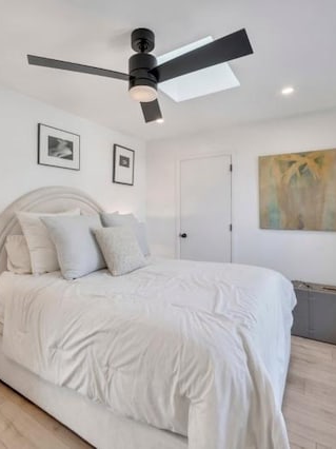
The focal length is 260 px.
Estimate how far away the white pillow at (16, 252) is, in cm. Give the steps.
Edge pixels: (15, 234), (20, 274)
True size ≈ 31.8 cm
Size in the image = √((20 − 15)² + (274 − 234)²) = 40 px
Distance from the camera = focal length × true size / size in the image = 260 × 31.8 / 40 = 206.7 cm
